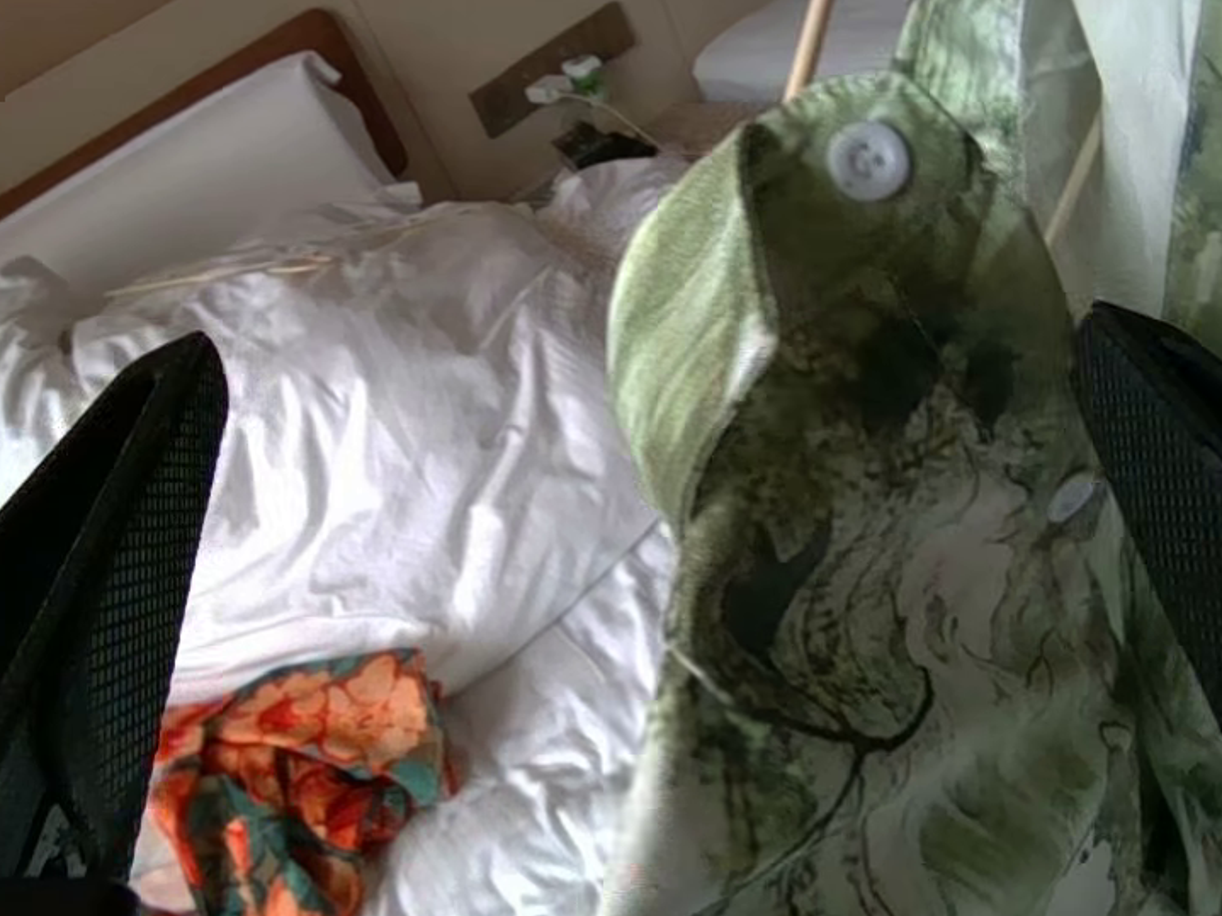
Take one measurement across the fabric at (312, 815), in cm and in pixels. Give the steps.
Real span ≈ 21.1 cm
Endpoints: (163, 838), (447, 795)
Span in the image = sqrt((447 - 163)^2 + (838 - 795)^2) = 287 px
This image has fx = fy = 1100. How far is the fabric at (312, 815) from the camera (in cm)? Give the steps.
Distance = focal length * real span / span in the image = 1100 * 21.1 / 287 = 80.9 cm
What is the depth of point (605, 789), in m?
0.815
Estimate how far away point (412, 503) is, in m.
0.928
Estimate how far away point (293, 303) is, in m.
0.973
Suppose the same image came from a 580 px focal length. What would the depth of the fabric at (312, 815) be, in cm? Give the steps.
Distance = focal length * real span / span in the image = 580 * 21.1 / 287 = 42.6 cm
